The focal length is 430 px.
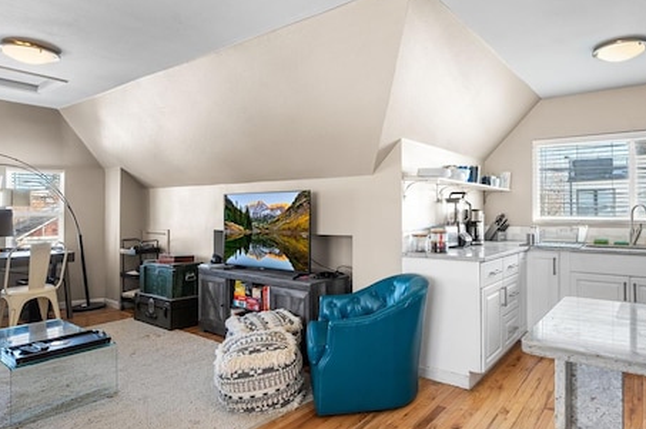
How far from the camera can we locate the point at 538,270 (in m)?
3.85

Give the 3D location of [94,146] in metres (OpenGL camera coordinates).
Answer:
(-2.90, 0.89, -5.87)

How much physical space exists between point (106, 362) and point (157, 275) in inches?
68.5

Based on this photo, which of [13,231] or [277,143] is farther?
[13,231]

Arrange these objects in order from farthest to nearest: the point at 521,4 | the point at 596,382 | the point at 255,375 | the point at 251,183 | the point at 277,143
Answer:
1. the point at 251,183
2. the point at 277,143
3. the point at 255,375
4. the point at 521,4
5. the point at 596,382

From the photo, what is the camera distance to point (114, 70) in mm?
3908

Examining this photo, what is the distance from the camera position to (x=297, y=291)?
3.80 metres

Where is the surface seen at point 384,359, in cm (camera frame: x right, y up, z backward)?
(40, -92, -271)

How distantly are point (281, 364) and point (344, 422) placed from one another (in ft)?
1.80

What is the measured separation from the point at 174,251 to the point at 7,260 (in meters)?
1.71

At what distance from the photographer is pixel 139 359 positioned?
12.8ft

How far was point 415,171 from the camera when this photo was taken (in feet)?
11.9

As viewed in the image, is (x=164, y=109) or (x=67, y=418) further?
(x=164, y=109)

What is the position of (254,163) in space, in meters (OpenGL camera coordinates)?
(-0.68, 0.53, -4.50)

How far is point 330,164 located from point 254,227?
3.87ft

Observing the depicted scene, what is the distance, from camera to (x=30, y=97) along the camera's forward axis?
16.3 ft

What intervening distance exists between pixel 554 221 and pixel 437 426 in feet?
9.15

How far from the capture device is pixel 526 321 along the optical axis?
3.92 m

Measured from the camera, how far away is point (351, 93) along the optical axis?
3114mm

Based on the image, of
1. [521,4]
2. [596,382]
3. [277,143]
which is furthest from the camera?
[277,143]

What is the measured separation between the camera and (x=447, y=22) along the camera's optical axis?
8.66 feet

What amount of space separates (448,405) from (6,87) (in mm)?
4972
